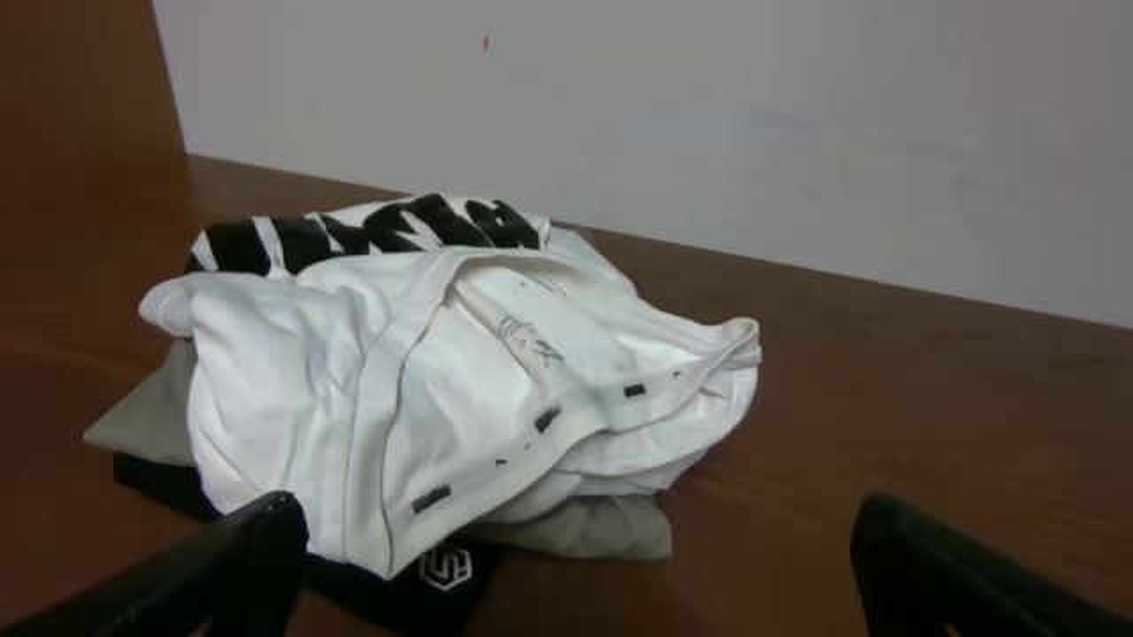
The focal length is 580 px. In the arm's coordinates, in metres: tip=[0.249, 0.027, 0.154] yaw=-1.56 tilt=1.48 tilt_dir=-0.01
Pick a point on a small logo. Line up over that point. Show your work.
Small logo: pixel (434, 570)
Going straight down, the gripper lands: below the picture
Offset right in the picture ~ -0.036 m
Offset up in the picture ~ 0.084 m
Picture right, in the arm's axes = (cos(yaw), sin(yaw)) = (cos(-1.56), sin(-1.56)) = (0.011, -1.000)
Picture up, in the arm's axes = (-sin(yaw), cos(yaw)) = (1.000, 0.011)
Move = offset right * picture right + offset up * picture up = -0.036 * (0.011, -1.000) + 0.084 * (1.000, 0.011) = (0.084, 0.037) m
New position = tip + move = (0.249, 0.027) + (0.084, 0.037) = (0.333, 0.064) m
Length of the move = sqrt(0.084**2 + 0.037**2) = 0.092 m
Lined up to begin with (within 0.02 m)? 0.092 >= 0.02, so no
